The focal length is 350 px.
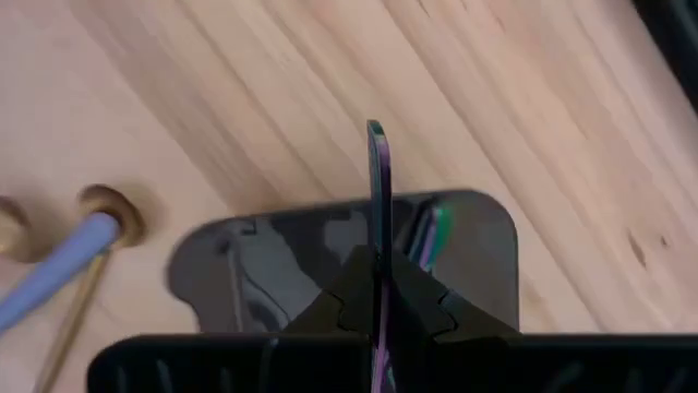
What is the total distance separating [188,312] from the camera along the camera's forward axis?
220mm

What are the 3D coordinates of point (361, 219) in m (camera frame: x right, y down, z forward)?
(0.010, 0.013, 0.219)

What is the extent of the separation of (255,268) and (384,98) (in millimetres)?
131

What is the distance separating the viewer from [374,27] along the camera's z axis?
215 millimetres

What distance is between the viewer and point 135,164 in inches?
8.23

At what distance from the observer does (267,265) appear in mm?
216

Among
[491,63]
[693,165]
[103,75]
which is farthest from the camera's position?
[693,165]

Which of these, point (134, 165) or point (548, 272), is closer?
point (134, 165)

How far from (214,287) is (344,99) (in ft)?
0.46

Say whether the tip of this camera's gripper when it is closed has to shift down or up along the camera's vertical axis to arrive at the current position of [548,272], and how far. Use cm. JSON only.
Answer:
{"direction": "down", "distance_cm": 3.2}

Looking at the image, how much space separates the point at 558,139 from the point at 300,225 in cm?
18.0

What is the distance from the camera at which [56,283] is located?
0.20 metres

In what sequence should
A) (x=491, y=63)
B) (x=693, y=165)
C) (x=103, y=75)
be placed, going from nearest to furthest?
(x=103, y=75) → (x=491, y=63) → (x=693, y=165)

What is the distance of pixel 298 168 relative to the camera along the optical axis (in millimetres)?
219

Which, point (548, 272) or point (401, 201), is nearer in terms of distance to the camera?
point (401, 201)

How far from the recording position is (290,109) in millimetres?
215

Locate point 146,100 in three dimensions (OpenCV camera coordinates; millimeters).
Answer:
(-117, -57, 206)

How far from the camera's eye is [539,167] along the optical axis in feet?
0.77

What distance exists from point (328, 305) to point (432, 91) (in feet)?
0.61

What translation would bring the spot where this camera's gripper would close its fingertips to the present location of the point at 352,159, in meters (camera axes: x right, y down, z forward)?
(-0.006, -0.043, 0.113)

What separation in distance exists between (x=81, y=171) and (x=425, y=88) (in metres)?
0.21

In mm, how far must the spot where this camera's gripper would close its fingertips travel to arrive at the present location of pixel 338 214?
110

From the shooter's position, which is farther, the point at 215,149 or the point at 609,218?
the point at 609,218

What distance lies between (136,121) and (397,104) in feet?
0.52

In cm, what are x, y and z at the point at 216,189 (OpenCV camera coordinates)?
(-7.9, -0.6, 21.5)

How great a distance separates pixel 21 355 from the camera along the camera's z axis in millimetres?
213

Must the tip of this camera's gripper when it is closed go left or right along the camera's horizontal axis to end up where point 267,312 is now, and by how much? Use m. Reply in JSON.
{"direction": "left", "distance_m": 0.059}
